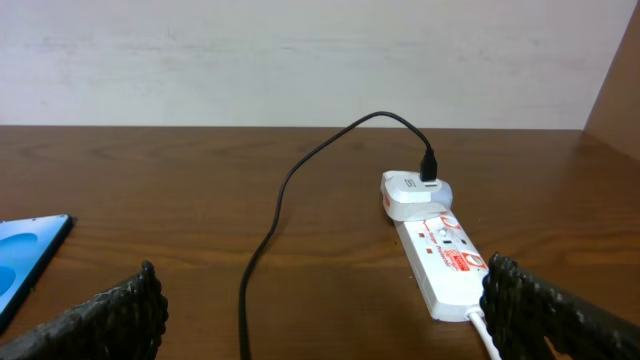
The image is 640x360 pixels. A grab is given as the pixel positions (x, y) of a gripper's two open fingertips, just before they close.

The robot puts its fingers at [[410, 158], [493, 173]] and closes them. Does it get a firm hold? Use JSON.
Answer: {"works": false, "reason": "slips"}

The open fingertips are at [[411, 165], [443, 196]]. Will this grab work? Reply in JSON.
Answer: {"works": true}

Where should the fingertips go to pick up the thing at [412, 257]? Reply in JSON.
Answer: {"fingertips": [[379, 218], [459, 216]]}

